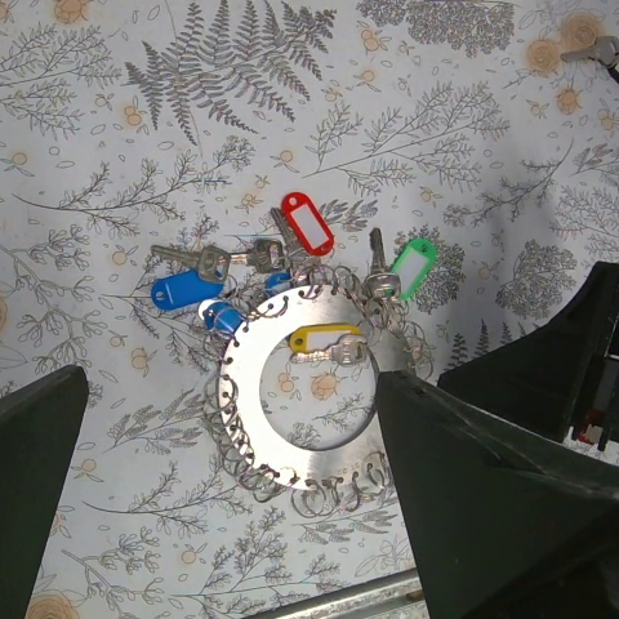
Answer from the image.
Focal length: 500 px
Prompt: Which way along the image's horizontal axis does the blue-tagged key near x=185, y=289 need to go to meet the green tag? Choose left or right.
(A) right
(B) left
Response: A

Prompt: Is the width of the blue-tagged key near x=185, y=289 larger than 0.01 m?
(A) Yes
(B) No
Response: A

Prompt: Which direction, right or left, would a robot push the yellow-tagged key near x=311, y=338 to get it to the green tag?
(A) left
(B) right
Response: B

